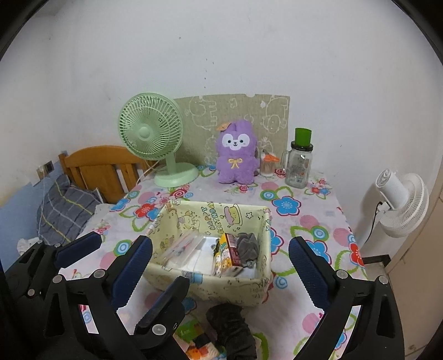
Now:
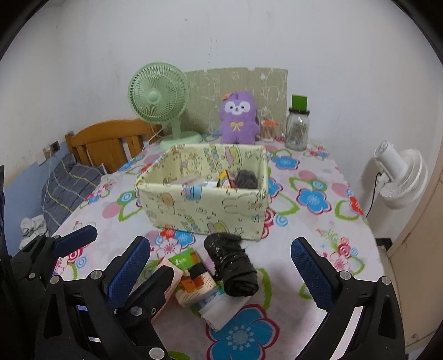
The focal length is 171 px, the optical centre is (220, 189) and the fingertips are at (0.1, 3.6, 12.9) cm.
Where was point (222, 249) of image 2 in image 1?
[224, 324]
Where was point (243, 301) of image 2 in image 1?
out of view
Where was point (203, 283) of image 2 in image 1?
[207, 352]
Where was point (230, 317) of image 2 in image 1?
out of view
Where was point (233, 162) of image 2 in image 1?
[233, 221]
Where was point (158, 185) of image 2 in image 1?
[157, 267]
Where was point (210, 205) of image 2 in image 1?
[211, 288]
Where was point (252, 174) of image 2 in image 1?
[253, 241]
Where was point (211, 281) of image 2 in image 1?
[215, 351]
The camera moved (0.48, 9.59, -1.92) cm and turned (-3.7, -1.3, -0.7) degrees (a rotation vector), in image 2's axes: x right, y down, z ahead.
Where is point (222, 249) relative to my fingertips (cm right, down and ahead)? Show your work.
Match in image 1: (224, 324)
Lens distortion: too large to triangulate
Depth ~ 21.3 cm
Right of the camera ~ 0.3 cm
Down from the camera ~ 7.7 cm
Offset = (right, down, depth) - fingertips = (0.3, 7.7, 21.3) - (0.1, 3.6, 12.9) = (0.2, 4.1, 8.4) cm
Between the fingers? no
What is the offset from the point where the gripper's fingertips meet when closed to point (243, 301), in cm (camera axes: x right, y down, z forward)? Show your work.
Match in image 1: out of view, so can't triangulate
Depth ~ 17.0 cm
Right of the camera ~ 2.7 cm
Down from the camera ~ 13.3 cm
Offset = (right, down, depth) - fingertips = (2.7, 13.3, 17.0) - (0.1, 3.6, 12.9) = (2.6, 9.7, 4.1) cm
Between the fingers? no
